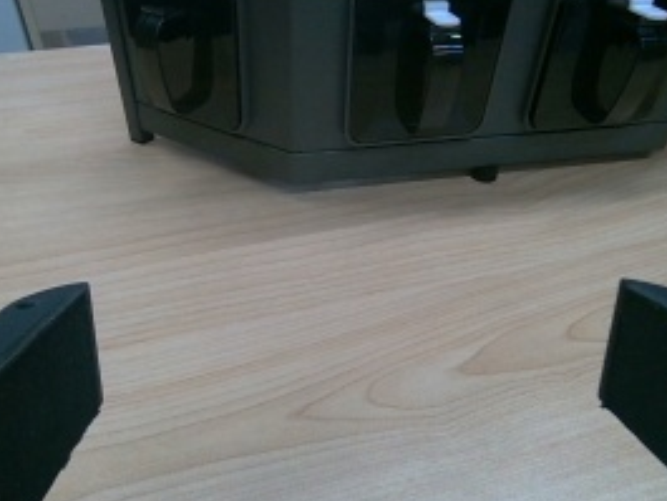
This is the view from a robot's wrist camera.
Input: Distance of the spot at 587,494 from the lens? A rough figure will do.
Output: 18 cm
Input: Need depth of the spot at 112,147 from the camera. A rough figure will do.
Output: 35 cm
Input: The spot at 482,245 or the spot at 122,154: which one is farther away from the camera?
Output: The spot at 122,154
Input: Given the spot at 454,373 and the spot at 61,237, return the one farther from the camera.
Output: The spot at 61,237
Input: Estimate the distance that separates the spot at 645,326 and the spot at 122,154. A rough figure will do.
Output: 32 cm
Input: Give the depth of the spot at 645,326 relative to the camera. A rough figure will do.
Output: 9 cm
